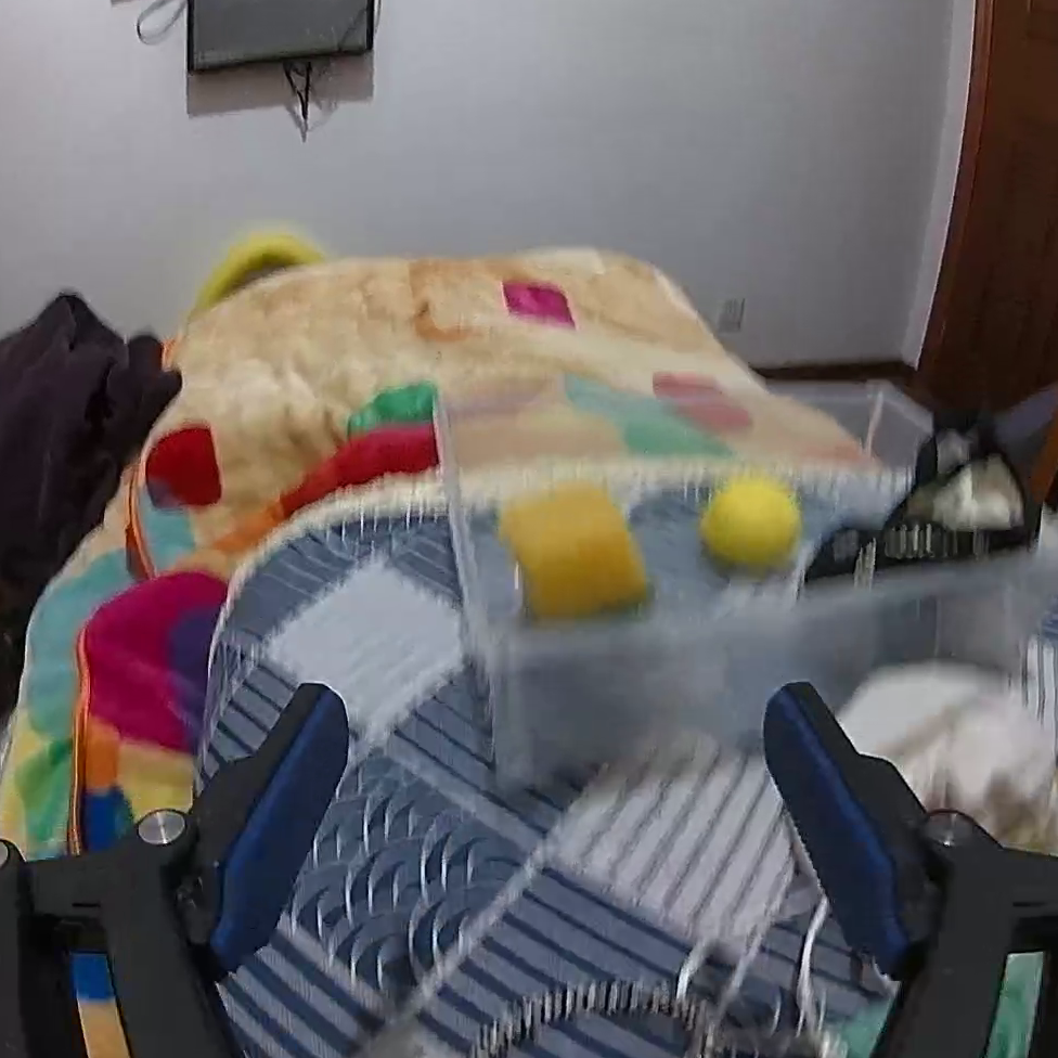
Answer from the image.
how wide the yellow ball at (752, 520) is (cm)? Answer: 4.7
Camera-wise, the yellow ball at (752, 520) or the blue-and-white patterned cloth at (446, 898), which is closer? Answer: blue-and-white patterned cloth
